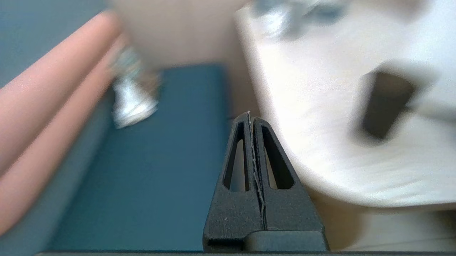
Q: How far does the cup extend at its longest? Tell me briefly.
A: About 11.1 cm, I think.
